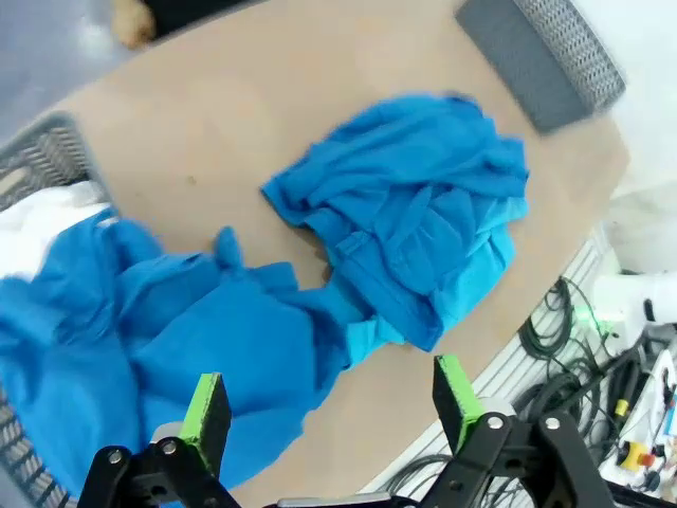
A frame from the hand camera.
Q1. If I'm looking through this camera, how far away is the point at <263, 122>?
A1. 42.5 cm.

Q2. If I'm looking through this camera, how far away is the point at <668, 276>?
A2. 60.1 cm.

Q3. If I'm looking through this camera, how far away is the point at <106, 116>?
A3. 36.4 cm.

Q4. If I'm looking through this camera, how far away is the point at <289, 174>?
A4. 40.8 cm.

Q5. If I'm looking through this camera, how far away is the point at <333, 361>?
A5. 36.1 cm.

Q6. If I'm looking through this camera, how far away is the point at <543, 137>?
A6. 57.9 cm.

